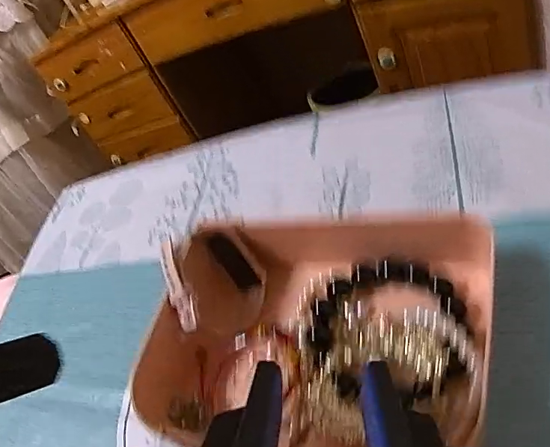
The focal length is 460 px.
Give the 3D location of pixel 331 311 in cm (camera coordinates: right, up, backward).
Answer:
(3.0, -4.7, -24.1)

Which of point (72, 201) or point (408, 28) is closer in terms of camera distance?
point (72, 201)

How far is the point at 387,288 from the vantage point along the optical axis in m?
0.250

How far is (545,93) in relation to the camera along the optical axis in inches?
11.80

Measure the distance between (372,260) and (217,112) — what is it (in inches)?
42.26

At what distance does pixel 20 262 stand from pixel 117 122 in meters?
0.855

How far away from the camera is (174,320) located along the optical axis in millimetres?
256

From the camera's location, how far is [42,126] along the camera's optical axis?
1.214 m

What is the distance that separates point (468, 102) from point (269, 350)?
240 mm

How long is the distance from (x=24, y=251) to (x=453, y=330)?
1.751 meters

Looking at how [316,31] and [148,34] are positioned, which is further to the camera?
[316,31]

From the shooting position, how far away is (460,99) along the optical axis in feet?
1.095

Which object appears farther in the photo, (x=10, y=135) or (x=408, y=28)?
(x=10, y=135)

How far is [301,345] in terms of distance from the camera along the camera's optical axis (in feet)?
0.777

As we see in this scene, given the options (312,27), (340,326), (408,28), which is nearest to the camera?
(340,326)

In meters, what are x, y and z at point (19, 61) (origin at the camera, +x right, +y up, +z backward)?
(-0.763, 0.485, -1.147)

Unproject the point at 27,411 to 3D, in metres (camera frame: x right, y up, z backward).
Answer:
(-0.210, -0.150, -0.317)

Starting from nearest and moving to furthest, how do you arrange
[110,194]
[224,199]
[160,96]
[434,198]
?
[434,198] → [224,199] → [110,194] → [160,96]

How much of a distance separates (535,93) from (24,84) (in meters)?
1.306

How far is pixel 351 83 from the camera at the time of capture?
124.9cm

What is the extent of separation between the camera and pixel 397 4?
2.560ft

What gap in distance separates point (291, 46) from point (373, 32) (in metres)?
0.499

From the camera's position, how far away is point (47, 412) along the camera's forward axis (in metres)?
0.306
